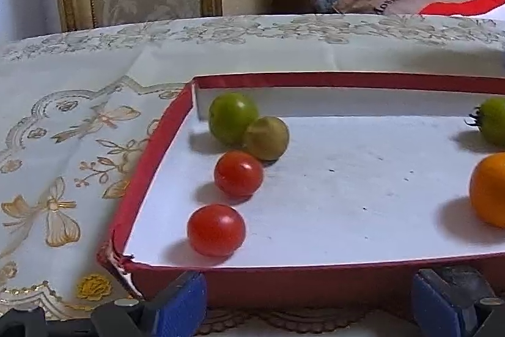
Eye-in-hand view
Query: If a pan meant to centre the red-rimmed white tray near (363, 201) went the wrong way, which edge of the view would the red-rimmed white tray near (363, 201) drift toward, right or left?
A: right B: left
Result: A
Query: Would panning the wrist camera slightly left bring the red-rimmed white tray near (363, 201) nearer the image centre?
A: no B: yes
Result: A
